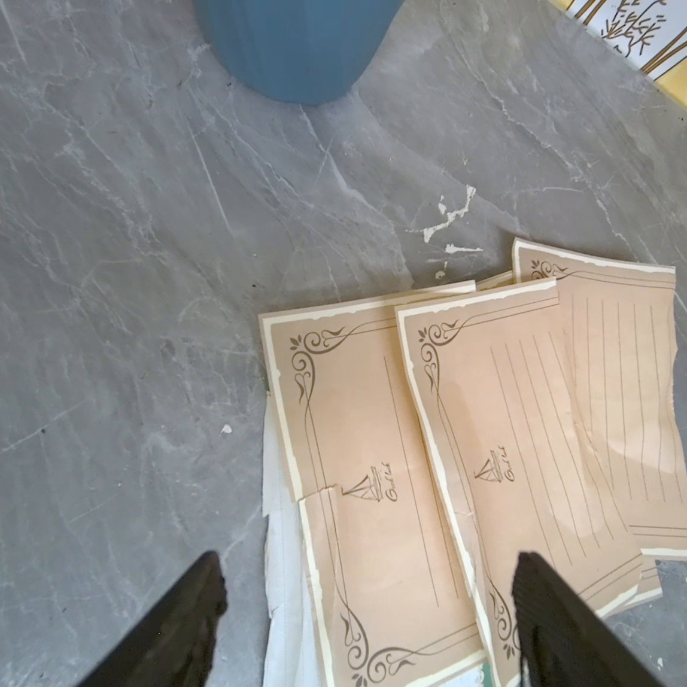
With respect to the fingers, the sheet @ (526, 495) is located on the right.
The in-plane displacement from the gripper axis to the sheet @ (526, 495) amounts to 0.09 m right and 0.08 m down.
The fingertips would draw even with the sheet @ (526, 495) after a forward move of 0.11 m.
